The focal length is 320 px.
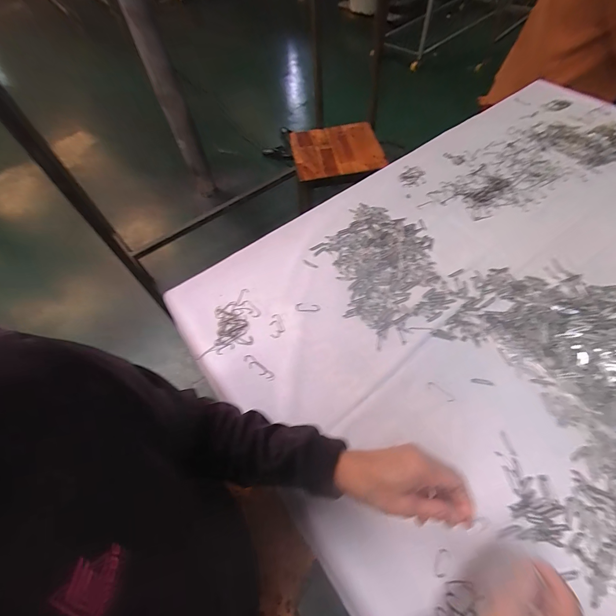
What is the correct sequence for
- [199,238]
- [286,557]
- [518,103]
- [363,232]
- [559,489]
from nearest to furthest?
[559,489]
[286,557]
[363,232]
[518,103]
[199,238]

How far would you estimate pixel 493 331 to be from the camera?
0.527 meters

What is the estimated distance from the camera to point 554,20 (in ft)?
2.862

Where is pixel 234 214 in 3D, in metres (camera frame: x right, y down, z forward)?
(-0.325, -0.417, 1.401)

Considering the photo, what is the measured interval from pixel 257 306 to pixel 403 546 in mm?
409

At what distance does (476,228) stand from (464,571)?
576 mm

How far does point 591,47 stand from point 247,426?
4.341 feet

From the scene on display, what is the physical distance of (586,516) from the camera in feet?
1.272

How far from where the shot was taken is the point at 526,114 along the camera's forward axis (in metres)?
0.864

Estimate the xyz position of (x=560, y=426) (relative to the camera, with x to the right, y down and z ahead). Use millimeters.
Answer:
(357, 167, 447)

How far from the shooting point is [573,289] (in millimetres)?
555

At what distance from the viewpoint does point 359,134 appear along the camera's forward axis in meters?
1.160

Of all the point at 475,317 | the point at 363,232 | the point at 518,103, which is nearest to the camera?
the point at 475,317

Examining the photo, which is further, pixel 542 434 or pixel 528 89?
pixel 528 89

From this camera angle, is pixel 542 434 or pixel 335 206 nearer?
pixel 542 434

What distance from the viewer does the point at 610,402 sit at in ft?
1.468

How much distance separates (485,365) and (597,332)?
17.3 cm

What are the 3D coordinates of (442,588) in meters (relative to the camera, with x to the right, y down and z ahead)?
(0.154, 0.322, 0.363)

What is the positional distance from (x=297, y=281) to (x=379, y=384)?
0.796 feet

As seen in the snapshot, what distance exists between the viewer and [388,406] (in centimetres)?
47.3

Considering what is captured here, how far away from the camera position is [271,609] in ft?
1.352

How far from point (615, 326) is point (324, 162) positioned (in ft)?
2.830

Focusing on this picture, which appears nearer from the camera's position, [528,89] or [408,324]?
[408,324]
